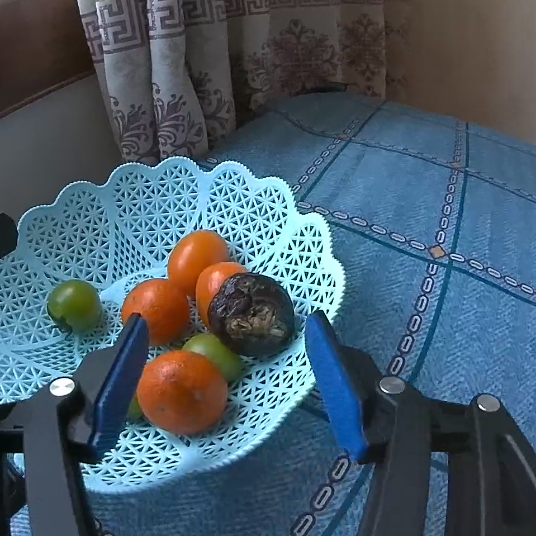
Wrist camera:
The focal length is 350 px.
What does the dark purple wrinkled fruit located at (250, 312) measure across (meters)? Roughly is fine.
0.04
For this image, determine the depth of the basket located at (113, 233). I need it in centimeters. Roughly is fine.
25
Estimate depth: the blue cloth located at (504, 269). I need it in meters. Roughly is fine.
0.19
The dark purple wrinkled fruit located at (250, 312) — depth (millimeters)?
150
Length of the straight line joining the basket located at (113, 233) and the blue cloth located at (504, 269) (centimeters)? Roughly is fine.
29
